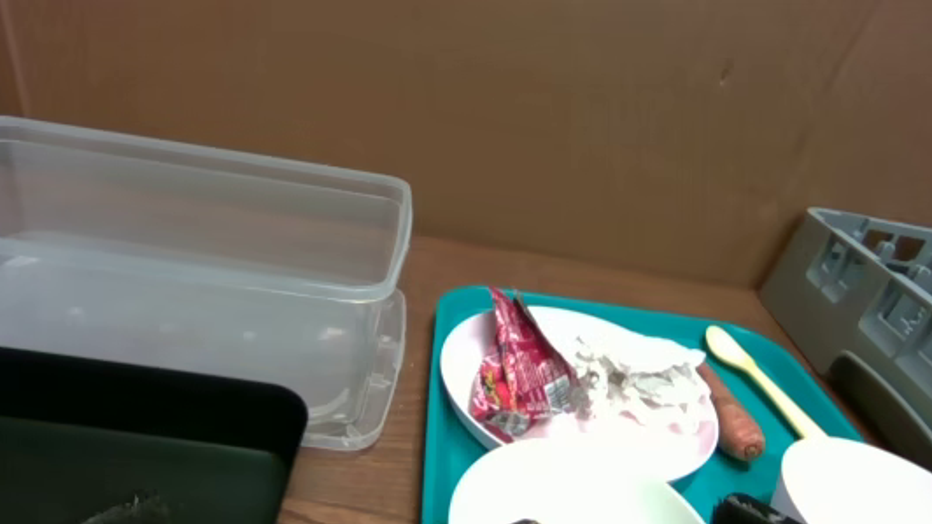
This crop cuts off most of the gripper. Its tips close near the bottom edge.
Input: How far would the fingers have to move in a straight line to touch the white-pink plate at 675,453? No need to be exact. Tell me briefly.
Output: Estimated at 301 millimetres.
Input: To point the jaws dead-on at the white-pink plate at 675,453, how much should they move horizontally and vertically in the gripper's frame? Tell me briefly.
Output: Move the gripper 146 millimetres right and 160 millimetres down.
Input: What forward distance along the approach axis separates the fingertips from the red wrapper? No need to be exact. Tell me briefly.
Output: Roughly 232 millimetres.
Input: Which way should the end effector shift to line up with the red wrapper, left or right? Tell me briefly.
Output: That's right.
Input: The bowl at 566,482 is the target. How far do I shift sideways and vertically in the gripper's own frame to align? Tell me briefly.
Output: Go 63 millimetres right and 128 millimetres down.
